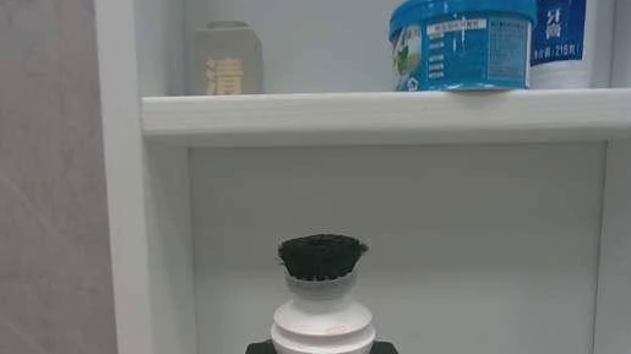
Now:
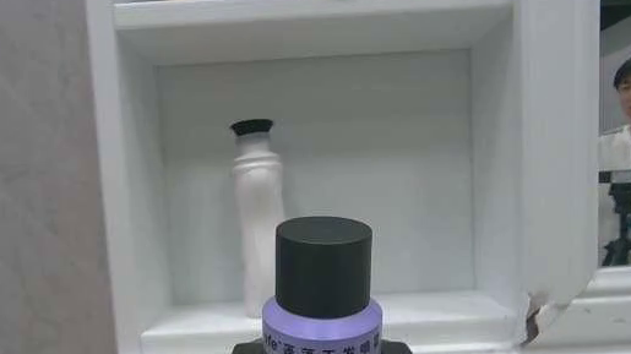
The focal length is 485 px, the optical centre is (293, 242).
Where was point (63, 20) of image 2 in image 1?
[65, 79]
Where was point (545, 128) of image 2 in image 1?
out of view
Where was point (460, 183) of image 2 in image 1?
[575, 310]
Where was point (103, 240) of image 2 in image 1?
out of view
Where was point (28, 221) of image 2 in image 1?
[17, 334]
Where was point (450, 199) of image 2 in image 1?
[561, 330]
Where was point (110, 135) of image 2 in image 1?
[131, 280]
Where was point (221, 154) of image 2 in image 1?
[268, 264]
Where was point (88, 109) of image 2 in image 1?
[97, 196]
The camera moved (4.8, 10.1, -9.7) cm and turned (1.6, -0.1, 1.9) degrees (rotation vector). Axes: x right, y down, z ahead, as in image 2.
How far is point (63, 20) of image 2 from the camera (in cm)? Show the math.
In image 1: (65, 79)
Lens distortion: small
Corrected for the turn = (65, 79) rotated by (-1.6, 0.1, -1.9) degrees = (63, 102)
Parallax in y = 102 − 20 = 82 px
Pixels from centre = 102 − 242 = -140 px
Depth = (focal length × move down − pixels from centre × move ahead) ÷ parallax = (485 × 10.1 − (-140) × (-9.7)) ÷ 82 = (4898.5 − 1358) ÷ 82 = 3540.5 ÷ 82 = 43.2 cm
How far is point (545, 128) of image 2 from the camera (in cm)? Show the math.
In image 1: out of view, so can't triangulate
Depth by eye ≈ 30.4 cm
